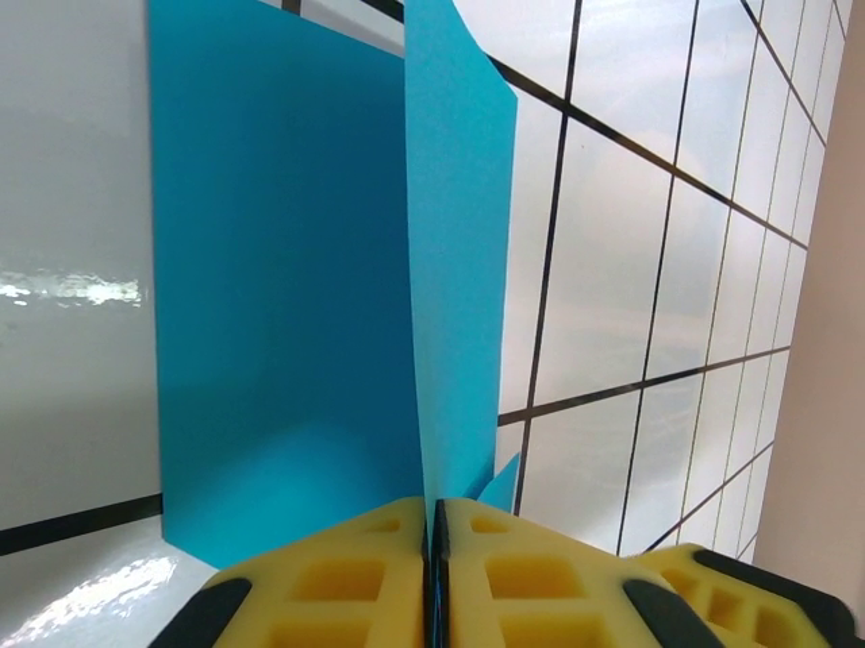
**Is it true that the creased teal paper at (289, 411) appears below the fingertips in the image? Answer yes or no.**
no

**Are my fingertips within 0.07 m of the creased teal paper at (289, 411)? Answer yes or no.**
yes

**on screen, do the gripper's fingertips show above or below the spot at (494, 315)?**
below

